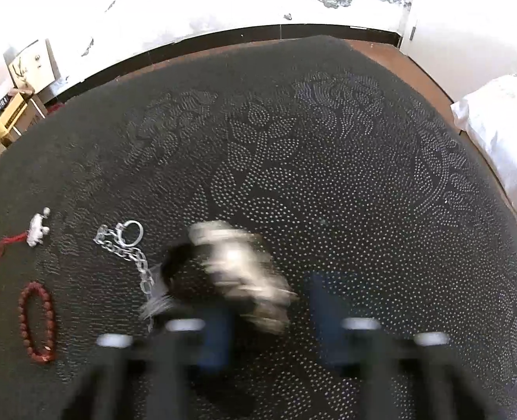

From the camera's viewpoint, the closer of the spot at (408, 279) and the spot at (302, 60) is the spot at (408, 279).
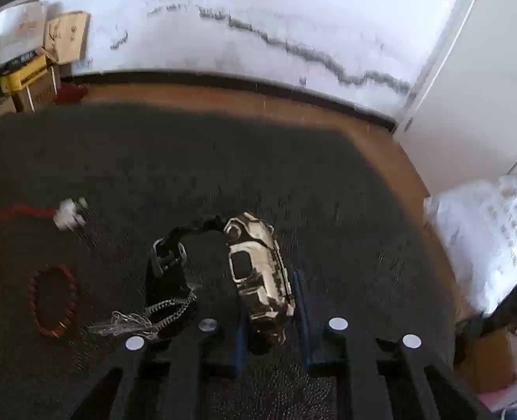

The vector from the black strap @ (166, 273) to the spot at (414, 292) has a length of 236 millimeters.
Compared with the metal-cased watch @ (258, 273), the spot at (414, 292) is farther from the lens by 116 millimeters.
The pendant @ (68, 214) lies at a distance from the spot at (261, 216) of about 193 millimeters.
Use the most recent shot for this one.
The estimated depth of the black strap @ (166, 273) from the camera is 170 millimeters.
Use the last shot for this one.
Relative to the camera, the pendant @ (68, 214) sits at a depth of 179 millimeters.
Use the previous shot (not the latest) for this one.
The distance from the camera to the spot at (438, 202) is 136 millimeters.
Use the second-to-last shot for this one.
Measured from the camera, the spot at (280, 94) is 198 millimeters away.
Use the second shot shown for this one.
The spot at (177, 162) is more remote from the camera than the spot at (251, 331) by 163 millimeters.
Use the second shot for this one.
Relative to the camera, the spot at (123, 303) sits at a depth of 148 millimeters.
